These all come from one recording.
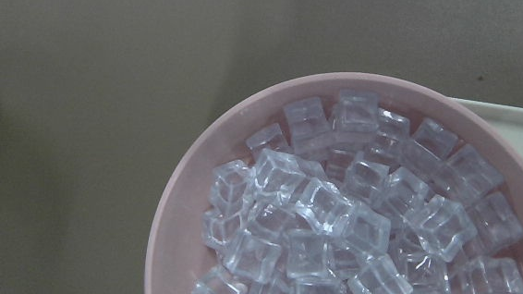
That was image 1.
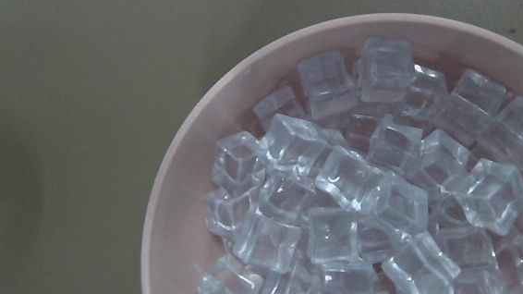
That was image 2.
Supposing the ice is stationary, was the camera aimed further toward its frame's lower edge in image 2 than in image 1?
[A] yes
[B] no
[A] yes

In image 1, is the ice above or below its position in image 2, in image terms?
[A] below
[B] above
[A] below

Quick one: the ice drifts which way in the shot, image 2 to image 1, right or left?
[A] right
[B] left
[A] right

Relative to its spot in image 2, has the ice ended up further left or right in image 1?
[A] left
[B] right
[B] right

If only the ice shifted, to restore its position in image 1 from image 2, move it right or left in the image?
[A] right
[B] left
[A] right

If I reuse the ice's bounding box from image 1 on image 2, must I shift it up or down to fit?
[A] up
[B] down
[A] up

